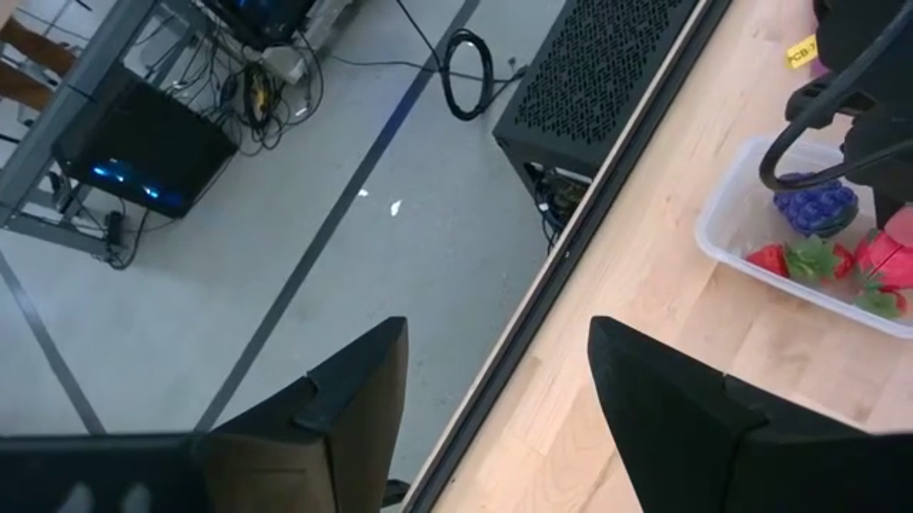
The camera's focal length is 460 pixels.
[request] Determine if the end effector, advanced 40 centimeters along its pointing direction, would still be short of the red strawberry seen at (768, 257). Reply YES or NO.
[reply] NO.
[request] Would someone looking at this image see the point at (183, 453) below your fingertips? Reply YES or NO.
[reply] YES.
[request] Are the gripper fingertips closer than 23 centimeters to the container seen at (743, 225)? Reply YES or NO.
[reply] NO.
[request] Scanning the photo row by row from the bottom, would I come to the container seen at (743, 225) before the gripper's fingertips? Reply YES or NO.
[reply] NO.
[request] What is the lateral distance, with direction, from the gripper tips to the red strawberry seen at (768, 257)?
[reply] Maybe 24.4 centimeters to the right.
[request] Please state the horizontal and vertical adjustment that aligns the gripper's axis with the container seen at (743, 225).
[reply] Move the gripper 24.9 centimeters to the right and 5.8 centimeters down.
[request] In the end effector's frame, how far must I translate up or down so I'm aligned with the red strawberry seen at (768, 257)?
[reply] Move 7.1 centimeters down.
